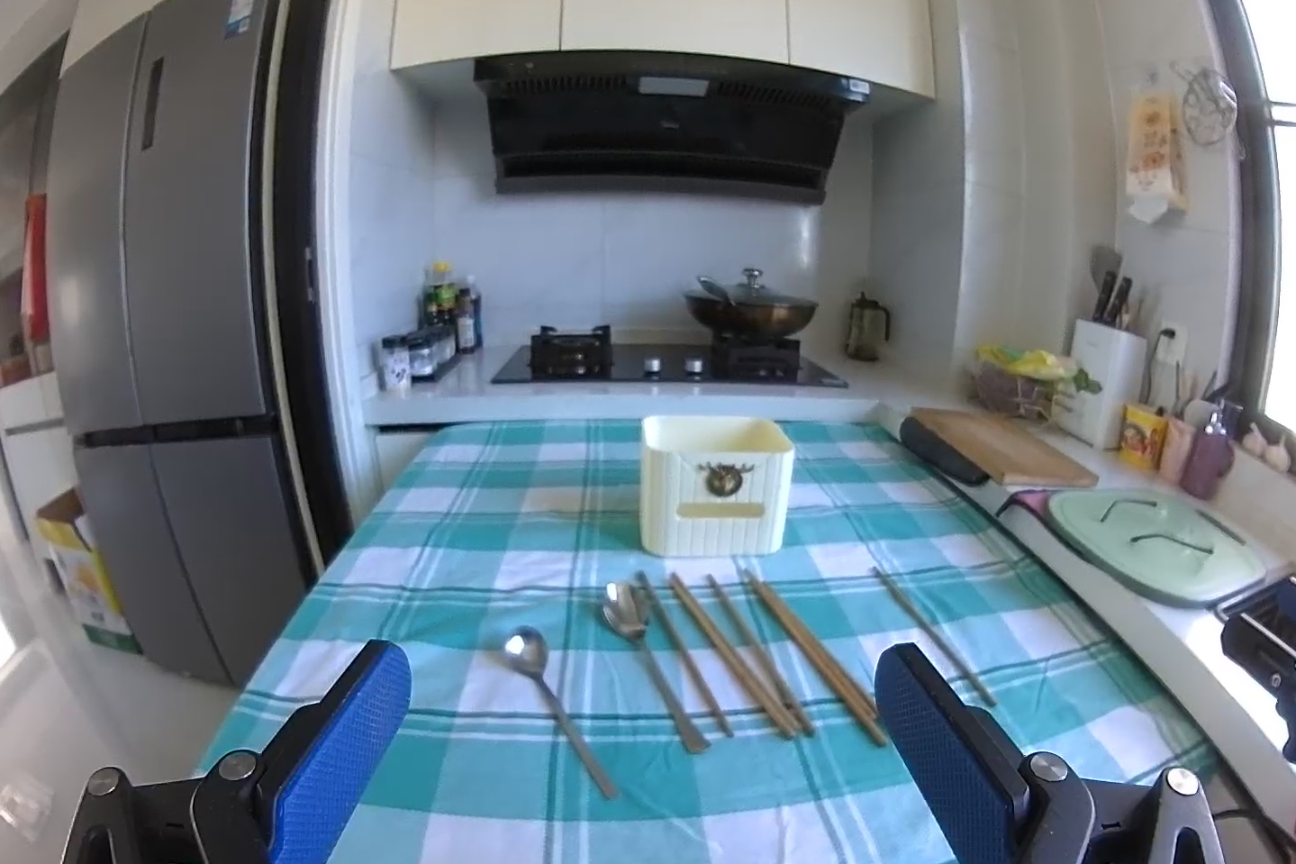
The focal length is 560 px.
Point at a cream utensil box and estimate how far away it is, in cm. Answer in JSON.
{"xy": [716, 479], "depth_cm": 57.5}
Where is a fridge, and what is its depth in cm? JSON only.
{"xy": [171, 532], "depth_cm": 101.0}
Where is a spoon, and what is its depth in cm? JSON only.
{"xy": [526, 654], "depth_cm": 43.8}
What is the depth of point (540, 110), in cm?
109.9
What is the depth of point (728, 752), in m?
0.364
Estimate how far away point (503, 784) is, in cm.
33.1
